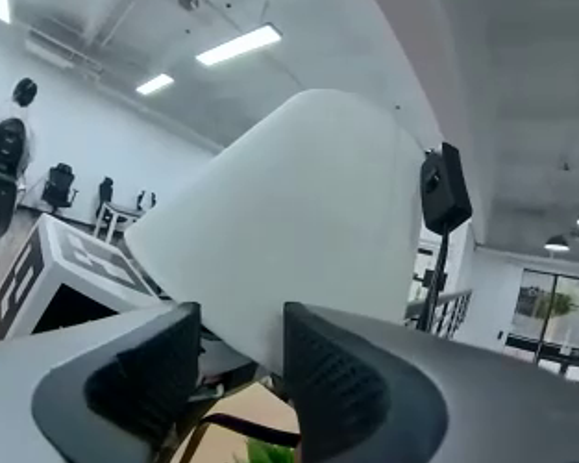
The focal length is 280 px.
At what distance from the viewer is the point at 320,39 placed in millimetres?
3216

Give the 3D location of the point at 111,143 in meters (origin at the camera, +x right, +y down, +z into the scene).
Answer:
(-3.952, -1.835, 5.258)

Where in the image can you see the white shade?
(291, 191)

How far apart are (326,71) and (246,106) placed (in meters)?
2.61

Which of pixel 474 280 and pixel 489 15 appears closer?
pixel 489 15

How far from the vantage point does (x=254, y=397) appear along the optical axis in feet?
2.45

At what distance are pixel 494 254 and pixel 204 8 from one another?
7.95 meters

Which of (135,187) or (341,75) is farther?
(135,187)

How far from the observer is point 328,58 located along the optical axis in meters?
3.58

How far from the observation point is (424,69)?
1294mm

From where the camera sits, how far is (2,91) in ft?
10.81

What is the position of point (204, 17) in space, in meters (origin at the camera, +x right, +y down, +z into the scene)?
(-1.146, -3.000, 3.103)

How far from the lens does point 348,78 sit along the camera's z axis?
13.109 feet

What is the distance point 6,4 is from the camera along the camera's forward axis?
1.82 meters

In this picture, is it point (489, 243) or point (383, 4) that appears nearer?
point (383, 4)

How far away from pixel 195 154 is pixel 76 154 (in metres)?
2.89

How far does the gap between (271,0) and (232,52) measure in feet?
3.06

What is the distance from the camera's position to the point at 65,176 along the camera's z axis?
15.219 ft
